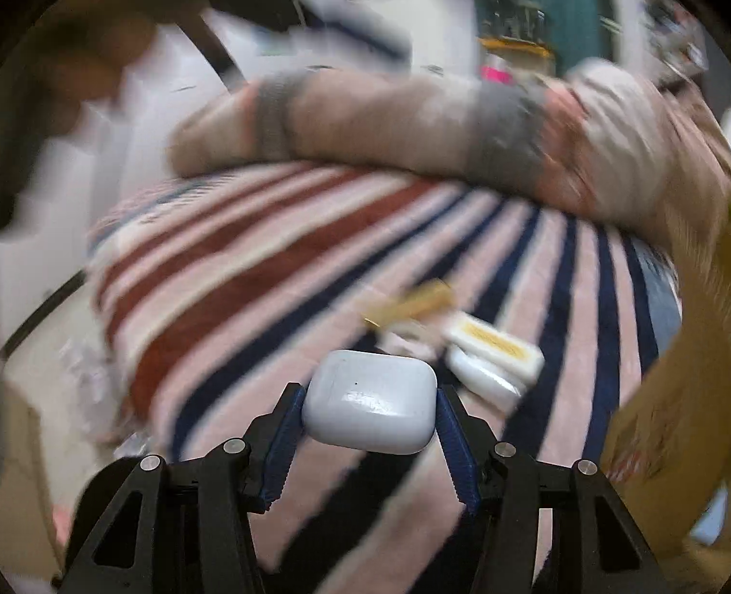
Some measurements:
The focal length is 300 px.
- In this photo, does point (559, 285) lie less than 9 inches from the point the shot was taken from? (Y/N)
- N
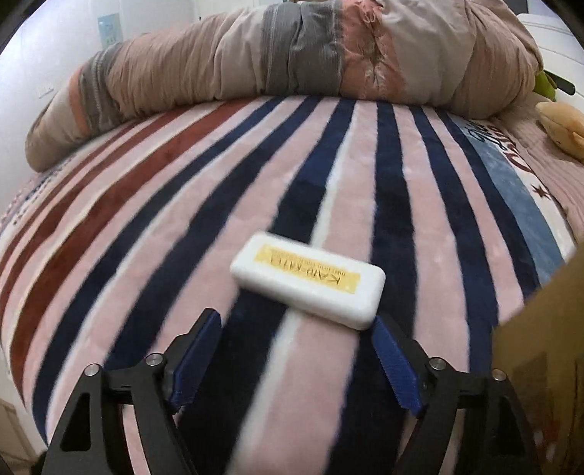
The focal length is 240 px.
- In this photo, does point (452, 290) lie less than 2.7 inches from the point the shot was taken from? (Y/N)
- N
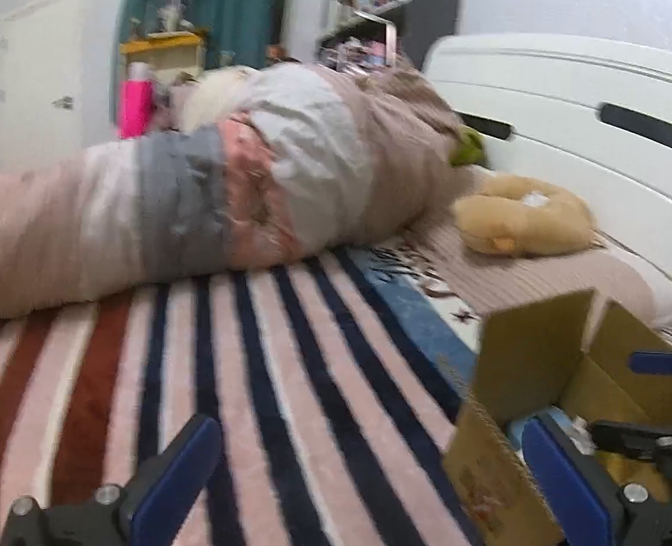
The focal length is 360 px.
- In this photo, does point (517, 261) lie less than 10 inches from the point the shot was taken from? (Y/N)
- N
